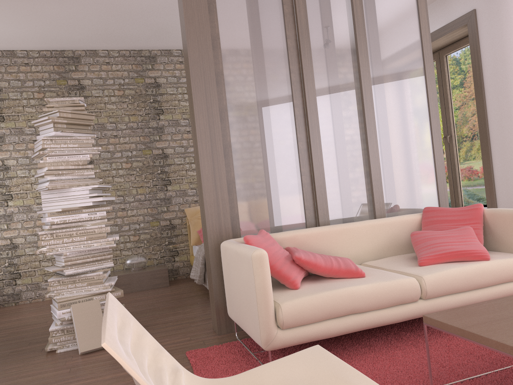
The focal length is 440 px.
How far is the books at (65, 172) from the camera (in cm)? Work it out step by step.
Edge pixels: (37, 172), (94, 171)
True span: about 49.2 cm
Span in the image = sqrt((94 - 37)^2 + (172 - 171)^2) = 57 px
Distance = focal length * true span / span in the image = 440 * 49.2 / 57 = 379.8 cm
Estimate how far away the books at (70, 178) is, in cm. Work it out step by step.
Edge pixels: (38, 180), (95, 175)
True span: about 49.4 cm
Span in the image = sqrt((95 - 38)^2 + (180 - 175)^2) = 57 px
Distance = focal length * true span / span in the image = 440 * 49.4 / 57 = 381.3 cm
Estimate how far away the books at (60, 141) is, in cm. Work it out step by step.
Edge pixels: (35, 142), (94, 140)
True span: about 51.1 cm
Span in the image = sqrt((94 - 35)^2 + (142 - 140)^2) = 59 px
Distance = focal length * true span / span in the image = 440 * 51.1 / 59 = 381.1 cm
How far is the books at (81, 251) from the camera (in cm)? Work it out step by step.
Edge pixels: (53, 254), (115, 246)
True span: about 54.0 cm
Span in the image = sqrt((115 - 53)^2 + (254 - 246)^2) = 63 px
Distance = focal length * true span / span in the image = 440 * 54.0 / 63 = 377.1 cm
